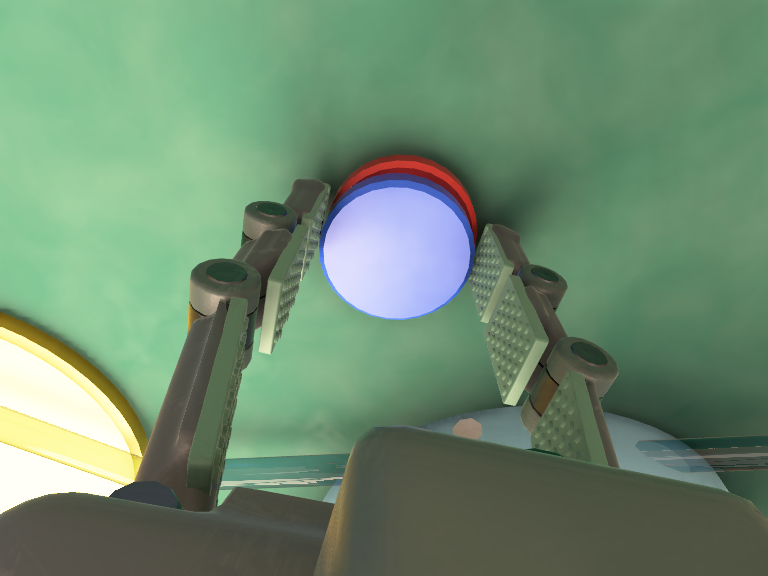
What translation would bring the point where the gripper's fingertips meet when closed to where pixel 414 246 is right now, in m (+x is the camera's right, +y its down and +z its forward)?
(0.005, -0.004, 0.010)

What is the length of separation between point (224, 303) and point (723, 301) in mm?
212

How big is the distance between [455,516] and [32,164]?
0.227 m

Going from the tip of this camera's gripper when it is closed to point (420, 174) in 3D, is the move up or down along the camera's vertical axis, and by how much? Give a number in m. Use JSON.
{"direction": "up", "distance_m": 0.030}

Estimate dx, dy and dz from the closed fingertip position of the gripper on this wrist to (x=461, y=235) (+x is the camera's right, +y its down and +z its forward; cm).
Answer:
(2.2, -0.8, 0.7)

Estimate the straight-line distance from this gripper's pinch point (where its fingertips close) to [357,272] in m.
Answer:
0.024

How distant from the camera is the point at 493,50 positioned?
16.5 cm

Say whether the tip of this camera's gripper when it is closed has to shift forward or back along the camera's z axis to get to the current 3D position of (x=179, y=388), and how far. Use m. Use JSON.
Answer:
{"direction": "back", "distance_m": 0.082}

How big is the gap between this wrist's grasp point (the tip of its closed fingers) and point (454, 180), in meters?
0.036

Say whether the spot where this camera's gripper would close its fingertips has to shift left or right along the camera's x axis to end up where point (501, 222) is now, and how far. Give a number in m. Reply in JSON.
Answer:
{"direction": "right", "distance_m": 0.042}

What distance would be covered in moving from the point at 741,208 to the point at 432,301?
0.415 feet

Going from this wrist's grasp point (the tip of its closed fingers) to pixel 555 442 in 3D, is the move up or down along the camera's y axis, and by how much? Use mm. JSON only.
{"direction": "down", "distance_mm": 47}

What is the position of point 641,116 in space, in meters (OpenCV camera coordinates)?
(0.093, -0.062, 0.174)

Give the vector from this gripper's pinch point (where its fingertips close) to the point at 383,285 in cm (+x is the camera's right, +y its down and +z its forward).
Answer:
(-0.6, 1.1, 1.9)

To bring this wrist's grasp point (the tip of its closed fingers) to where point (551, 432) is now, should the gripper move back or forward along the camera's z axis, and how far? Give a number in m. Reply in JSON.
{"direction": "back", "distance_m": 0.060}

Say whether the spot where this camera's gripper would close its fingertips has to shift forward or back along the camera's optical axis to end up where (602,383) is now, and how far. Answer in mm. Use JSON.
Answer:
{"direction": "back", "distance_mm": 57}

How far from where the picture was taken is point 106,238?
0.208m

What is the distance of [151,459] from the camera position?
0.253 feet

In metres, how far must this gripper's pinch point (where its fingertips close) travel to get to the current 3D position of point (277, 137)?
0.066

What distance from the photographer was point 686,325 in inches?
8.61
